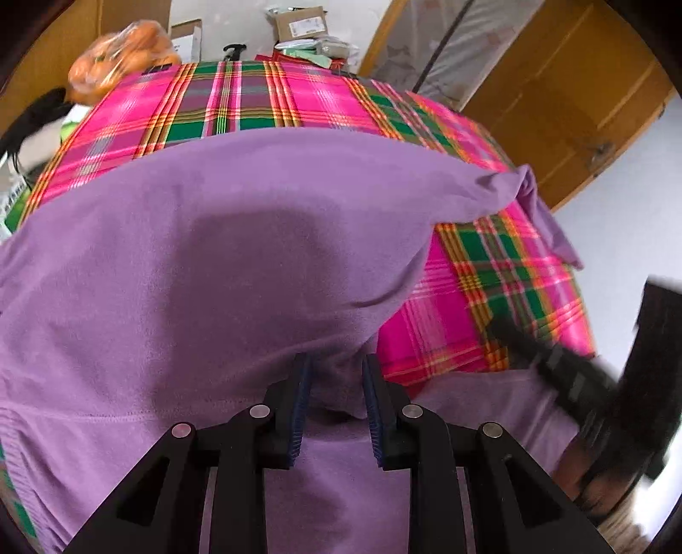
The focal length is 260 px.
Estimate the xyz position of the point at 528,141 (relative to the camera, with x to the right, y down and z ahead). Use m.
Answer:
(0.932, -0.747, 0.881)

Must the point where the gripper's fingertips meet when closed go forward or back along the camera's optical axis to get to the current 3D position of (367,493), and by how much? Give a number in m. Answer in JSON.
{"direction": "back", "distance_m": 0.020}

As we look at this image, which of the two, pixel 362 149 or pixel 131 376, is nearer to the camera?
pixel 131 376

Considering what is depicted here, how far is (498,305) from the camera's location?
21.6 cm

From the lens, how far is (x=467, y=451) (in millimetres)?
63

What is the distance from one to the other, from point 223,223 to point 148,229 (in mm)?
52

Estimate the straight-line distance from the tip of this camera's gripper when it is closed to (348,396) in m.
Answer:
0.02

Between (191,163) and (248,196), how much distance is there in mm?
60

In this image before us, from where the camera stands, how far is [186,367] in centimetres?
11.4

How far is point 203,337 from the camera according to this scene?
121mm

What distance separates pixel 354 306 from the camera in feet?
0.51

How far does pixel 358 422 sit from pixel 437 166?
26.5 centimetres

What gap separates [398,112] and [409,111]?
0.03 m

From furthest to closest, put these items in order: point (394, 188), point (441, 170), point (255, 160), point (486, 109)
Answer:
point (486, 109)
point (441, 170)
point (394, 188)
point (255, 160)

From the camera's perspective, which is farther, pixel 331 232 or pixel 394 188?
pixel 394 188

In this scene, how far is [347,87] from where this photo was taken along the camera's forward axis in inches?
12.36

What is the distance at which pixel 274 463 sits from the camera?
63 millimetres

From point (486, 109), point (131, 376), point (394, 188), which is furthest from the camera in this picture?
point (486, 109)

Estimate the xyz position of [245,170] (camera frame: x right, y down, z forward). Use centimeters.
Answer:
(-7.0, -9.2, 17.3)

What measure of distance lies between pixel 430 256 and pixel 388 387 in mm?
144

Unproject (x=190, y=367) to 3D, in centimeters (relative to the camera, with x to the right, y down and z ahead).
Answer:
(-7.6, 3.8, 11.4)

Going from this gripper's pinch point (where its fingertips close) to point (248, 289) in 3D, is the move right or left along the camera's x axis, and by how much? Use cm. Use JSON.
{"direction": "left", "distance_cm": 4.9}

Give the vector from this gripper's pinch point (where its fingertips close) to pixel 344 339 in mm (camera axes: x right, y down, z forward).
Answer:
(3, -9, 13)

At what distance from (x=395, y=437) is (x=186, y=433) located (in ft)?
0.21

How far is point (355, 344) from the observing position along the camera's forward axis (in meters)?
0.14

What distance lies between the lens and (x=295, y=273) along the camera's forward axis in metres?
0.15

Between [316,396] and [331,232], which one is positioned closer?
[316,396]
